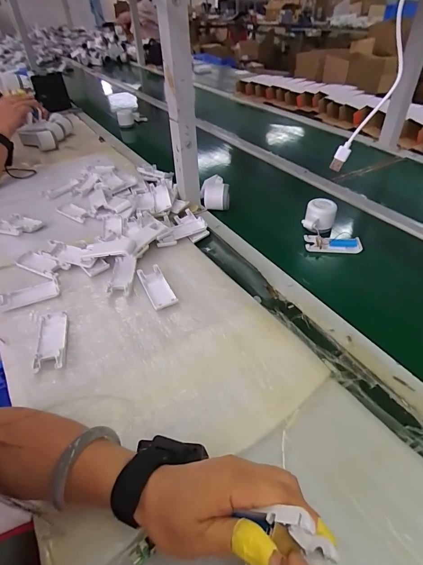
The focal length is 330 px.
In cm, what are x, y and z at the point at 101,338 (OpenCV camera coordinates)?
(-16.3, 8.2, 48.9)

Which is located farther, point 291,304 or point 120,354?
point 291,304

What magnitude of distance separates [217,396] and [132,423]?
0.331ft

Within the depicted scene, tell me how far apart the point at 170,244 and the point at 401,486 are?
0.499m

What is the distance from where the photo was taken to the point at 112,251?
57.3 centimetres

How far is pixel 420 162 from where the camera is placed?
923 mm

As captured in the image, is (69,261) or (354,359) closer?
(354,359)

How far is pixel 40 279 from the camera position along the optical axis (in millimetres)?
579

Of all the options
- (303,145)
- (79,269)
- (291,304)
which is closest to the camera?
(291,304)

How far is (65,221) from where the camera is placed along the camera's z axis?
2.415 feet

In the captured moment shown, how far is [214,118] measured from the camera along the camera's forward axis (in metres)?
1.524

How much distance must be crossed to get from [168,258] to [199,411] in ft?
1.042

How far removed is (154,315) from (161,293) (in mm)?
43

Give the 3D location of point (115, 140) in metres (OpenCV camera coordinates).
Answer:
(-0.326, -0.482, 1.121)

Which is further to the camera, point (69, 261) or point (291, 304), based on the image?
point (69, 261)

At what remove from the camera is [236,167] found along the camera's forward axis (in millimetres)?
1199

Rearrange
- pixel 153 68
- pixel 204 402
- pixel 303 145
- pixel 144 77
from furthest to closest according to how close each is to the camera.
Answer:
pixel 144 77
pixel 153 68
pixel 303 145
pixel 204 402

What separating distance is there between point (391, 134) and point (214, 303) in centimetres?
86.2

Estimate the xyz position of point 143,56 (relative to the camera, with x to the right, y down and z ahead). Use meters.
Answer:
(-0.500, -1.655, 2.424)

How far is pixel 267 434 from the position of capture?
370 millimetres

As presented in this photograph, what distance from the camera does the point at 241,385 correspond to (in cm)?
40.5

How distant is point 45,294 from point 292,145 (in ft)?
3.994

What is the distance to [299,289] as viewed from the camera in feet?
1.827
